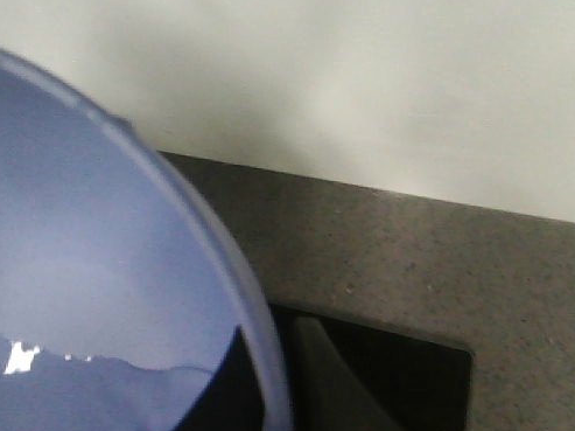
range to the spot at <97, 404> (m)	0.167
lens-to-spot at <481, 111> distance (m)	0.350
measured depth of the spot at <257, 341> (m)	0.103
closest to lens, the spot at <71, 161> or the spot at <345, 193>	spot at <71, 161>
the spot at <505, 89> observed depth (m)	0.332
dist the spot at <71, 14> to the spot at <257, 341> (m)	0.324
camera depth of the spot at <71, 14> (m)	0.360
